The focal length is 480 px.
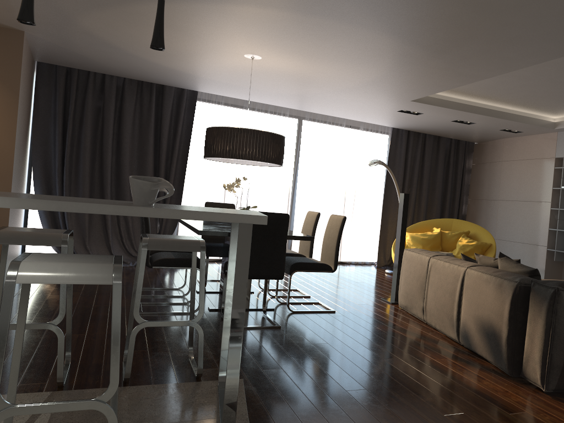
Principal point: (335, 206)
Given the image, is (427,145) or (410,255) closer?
(410,255)

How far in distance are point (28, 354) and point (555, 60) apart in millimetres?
5040

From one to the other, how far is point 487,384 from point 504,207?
5803 mm

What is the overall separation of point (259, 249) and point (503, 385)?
2.07 meters

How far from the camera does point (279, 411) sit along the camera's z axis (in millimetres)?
2475

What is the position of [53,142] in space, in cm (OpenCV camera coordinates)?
(-370, -84, 637)

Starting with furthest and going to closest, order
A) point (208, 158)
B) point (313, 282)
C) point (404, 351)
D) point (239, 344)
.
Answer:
point (313, 282), point (208, 158), point (404, 351), point (239, 344)

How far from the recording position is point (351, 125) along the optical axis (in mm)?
8680

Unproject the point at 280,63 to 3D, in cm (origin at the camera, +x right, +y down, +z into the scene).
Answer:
(-58, -151, 509)

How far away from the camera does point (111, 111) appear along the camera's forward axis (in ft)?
21.4

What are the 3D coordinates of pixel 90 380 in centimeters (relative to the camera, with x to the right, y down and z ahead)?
(-134, 95, 265)

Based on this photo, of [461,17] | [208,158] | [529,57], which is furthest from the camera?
[208,158]

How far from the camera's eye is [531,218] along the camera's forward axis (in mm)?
7919

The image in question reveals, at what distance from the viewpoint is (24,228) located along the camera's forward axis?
2.61 m

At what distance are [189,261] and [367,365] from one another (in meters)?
1.87

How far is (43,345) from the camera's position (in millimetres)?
3148

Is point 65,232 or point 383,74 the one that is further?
point 383,74

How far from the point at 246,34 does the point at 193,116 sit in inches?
123

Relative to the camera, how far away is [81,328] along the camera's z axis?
357 centimetres

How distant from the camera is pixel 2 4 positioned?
4.06 meters

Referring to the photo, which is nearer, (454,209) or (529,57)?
(529,57)

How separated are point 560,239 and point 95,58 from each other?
6871 millimetres

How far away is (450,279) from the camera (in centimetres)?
417
